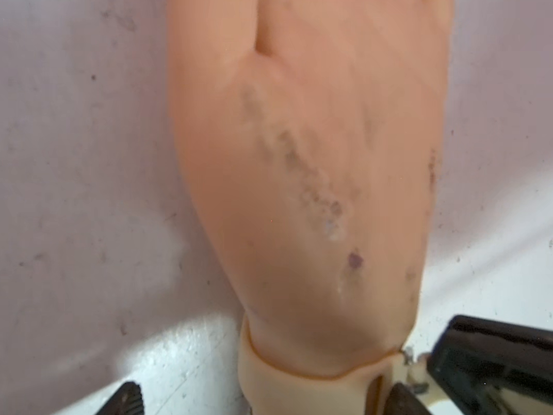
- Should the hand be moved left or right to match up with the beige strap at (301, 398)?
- Right.
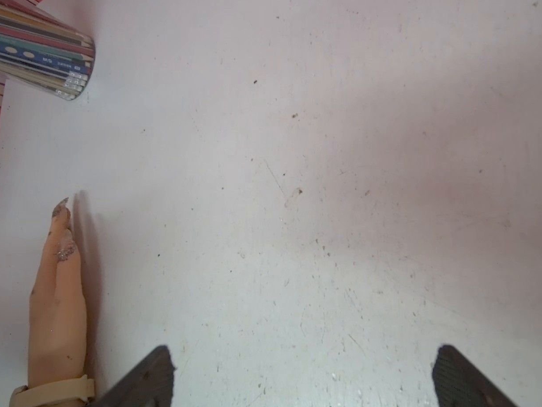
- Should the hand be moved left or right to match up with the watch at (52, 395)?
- Left.
